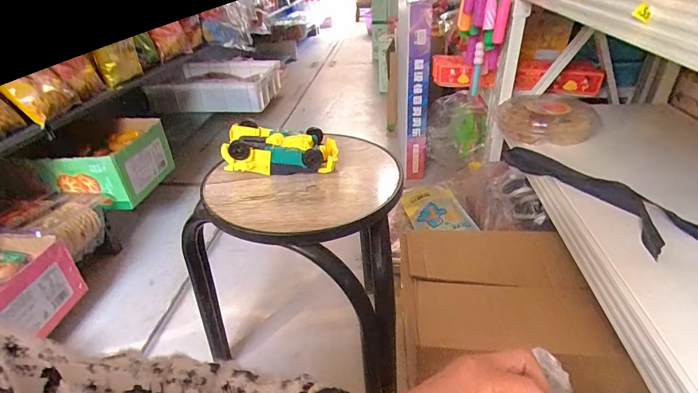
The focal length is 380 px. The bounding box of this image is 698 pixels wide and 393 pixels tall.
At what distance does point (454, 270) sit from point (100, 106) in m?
1.078

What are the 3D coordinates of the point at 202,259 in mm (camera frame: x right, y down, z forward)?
(-241, 104, 627)

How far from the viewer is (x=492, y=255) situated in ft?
2.200

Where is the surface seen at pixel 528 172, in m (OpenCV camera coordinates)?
(0.327, -0.044, 0.696)

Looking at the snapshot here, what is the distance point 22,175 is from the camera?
100.9 centimetres

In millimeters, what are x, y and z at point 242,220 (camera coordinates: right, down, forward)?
(-130, 29, 471)

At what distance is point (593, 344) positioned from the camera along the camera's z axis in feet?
1.698

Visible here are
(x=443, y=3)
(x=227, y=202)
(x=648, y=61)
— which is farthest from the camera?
(x=443, y=3)

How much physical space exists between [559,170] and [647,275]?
223 mm

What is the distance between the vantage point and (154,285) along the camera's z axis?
3.242 feet

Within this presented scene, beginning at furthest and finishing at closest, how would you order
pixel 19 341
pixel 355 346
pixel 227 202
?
1. pixel 355 346
2. pixel 227 202
3. pixel 19 341

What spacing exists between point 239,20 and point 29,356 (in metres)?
1.931

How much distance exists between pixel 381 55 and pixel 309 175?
6.742 ft

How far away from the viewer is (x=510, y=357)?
0.957 feet

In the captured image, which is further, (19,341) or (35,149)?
(35,149)

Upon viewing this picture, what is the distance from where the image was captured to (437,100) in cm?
130.5

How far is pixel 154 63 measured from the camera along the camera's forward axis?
59.56 inches

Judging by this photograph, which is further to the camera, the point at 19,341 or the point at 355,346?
the point at 355,346

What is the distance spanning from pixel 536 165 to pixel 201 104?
1481 millimetres

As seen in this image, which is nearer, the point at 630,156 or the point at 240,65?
the point at 630,156

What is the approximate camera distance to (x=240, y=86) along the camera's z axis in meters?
1.629

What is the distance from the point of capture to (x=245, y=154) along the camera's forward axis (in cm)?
50.6

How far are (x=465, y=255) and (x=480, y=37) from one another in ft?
1.743
